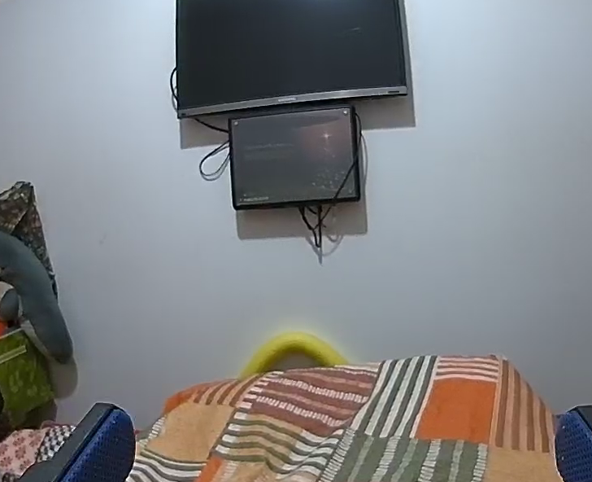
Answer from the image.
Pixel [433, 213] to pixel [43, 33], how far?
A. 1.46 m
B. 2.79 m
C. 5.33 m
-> A
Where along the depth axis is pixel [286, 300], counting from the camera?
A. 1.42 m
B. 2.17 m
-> A
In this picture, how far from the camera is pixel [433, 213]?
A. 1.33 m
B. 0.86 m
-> A
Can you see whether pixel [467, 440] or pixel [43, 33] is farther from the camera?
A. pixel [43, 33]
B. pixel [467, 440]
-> A
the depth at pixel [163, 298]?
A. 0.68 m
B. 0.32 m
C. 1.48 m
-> C
